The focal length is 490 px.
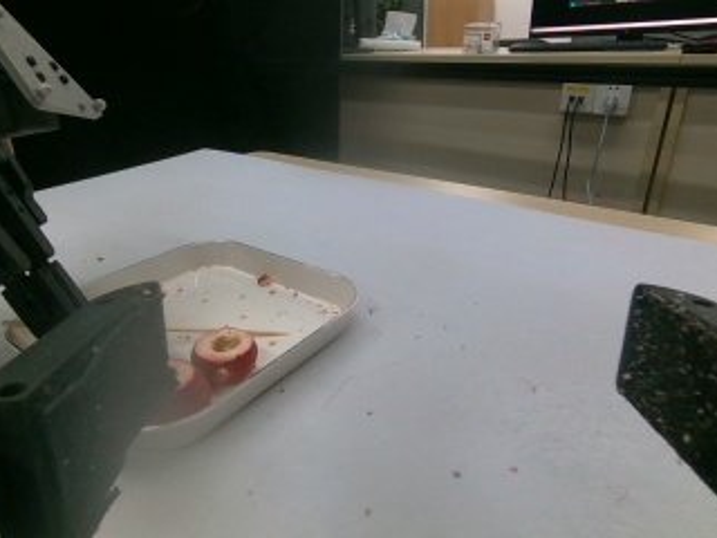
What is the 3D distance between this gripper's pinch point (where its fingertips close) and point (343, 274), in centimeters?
22.4

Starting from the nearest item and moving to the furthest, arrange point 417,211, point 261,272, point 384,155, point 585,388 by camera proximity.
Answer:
point 585,388
point 261,272
point 417,211
point 384,155

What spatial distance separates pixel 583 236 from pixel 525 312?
0.441 feet

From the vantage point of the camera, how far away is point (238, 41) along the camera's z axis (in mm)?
1500

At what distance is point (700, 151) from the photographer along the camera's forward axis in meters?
1.223

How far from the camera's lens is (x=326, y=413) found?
0.214 meters

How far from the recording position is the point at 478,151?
5.036 feet

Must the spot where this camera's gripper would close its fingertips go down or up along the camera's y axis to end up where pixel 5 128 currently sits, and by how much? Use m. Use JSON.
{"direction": "up", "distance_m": 0.067}

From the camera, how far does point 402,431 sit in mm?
204

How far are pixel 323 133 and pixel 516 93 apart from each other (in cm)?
58.6

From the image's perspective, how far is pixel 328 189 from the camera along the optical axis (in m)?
0.514

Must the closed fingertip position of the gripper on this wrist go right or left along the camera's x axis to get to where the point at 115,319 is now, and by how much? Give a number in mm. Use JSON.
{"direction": "left", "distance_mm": 42}

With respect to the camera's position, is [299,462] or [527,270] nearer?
[299,462]

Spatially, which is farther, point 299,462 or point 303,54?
point 303,54

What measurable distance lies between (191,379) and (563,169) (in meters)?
1.416

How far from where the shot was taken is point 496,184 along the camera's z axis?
5.062 feet

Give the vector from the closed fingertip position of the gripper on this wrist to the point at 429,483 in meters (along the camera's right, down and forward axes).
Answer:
(0.020, 0.072, 0.067)

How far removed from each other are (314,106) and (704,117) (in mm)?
1038

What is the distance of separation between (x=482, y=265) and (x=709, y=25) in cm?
155.6

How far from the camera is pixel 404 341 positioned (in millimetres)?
261

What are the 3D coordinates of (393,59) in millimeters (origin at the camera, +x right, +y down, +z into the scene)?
(110, -670, 1555)

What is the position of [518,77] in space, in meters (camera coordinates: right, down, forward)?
(0.452, -0.542, 1.382)

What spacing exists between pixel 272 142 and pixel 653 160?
1.118 meters

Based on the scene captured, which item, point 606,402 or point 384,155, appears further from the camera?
point 384,155

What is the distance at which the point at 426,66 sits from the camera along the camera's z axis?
5.016ft

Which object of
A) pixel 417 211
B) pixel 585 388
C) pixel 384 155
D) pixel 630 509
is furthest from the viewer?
pixel 384 155

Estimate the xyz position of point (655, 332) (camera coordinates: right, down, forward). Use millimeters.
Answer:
(50, 11, 83)
